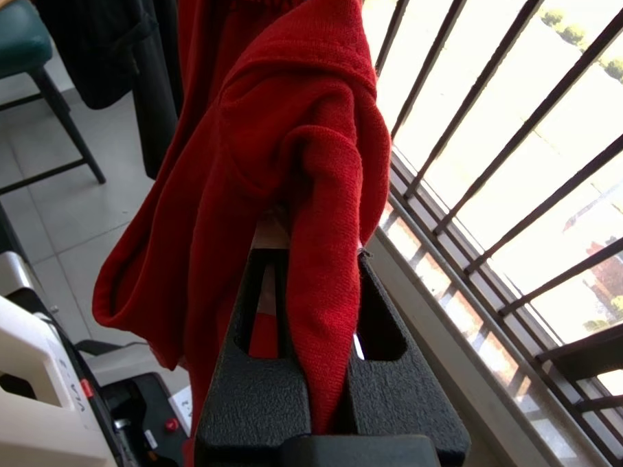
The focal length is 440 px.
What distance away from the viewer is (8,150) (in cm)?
148.6

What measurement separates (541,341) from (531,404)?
143 mm

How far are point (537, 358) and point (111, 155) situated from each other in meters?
1.476

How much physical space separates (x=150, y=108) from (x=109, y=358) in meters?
0.615

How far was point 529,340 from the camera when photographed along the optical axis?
105.9 centimetres

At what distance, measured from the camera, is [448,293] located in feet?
3.783

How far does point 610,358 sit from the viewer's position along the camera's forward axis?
0.911 meters

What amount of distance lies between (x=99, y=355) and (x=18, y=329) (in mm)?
735

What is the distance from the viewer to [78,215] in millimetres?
1444

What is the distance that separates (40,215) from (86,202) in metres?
0.160

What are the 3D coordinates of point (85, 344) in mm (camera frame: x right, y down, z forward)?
(-549, 271, 1030)

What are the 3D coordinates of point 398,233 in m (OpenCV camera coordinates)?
(0.227, 0.001, 1.192)

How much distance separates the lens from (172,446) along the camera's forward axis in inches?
35.86

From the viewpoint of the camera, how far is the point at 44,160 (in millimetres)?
1480

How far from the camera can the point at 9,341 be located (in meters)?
0.349

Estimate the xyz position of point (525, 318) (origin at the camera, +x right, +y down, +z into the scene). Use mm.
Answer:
(488, 195, 1061)

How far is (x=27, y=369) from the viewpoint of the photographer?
15.22 inches

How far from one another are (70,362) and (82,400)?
0.046 meters
